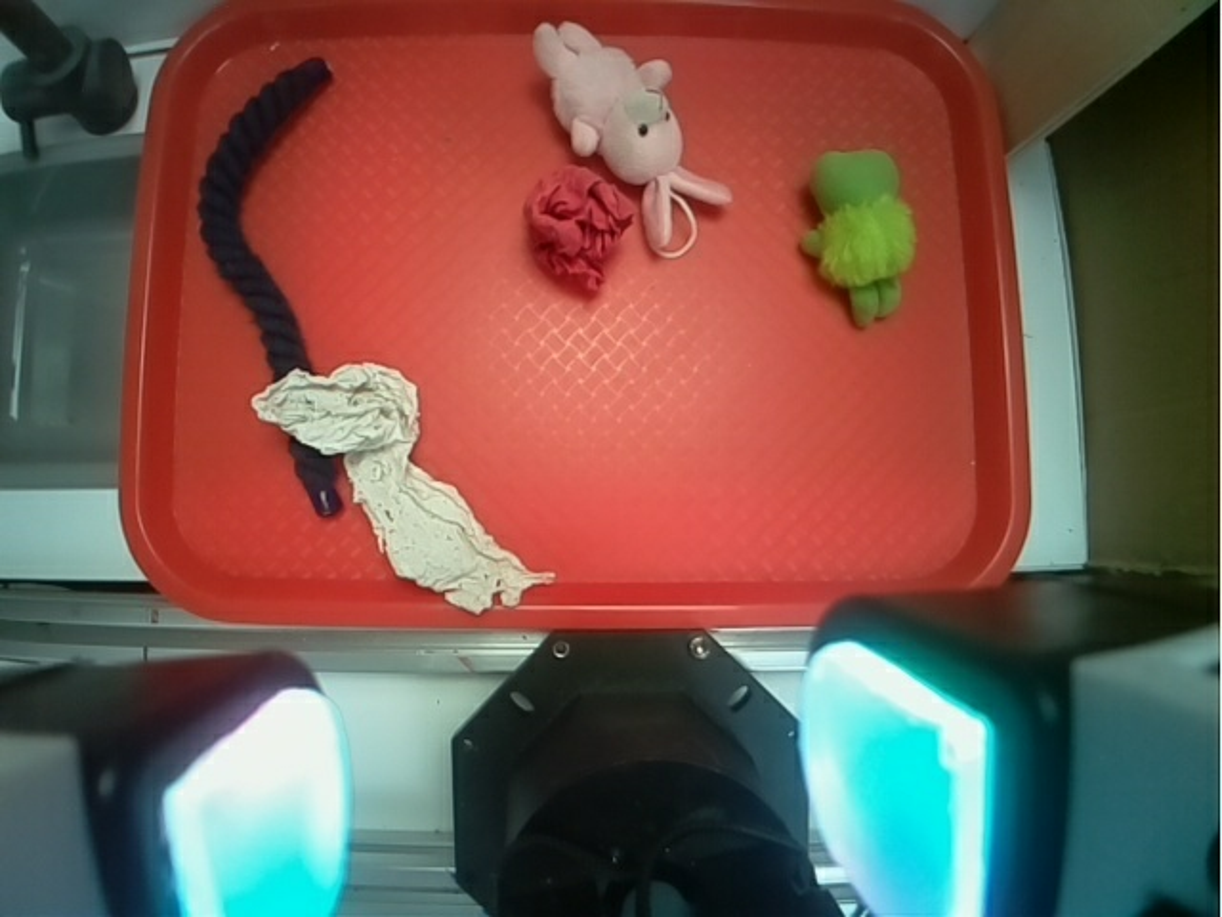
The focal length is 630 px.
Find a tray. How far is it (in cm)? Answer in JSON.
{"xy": [762, 478], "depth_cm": 28.8}
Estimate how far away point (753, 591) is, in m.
0.280
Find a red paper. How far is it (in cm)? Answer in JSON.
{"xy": [579, 230], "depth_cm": 25.6}
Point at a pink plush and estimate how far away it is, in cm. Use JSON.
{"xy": [627, 117], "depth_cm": 26.6}
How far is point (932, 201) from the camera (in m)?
0.299
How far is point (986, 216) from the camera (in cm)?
28.9
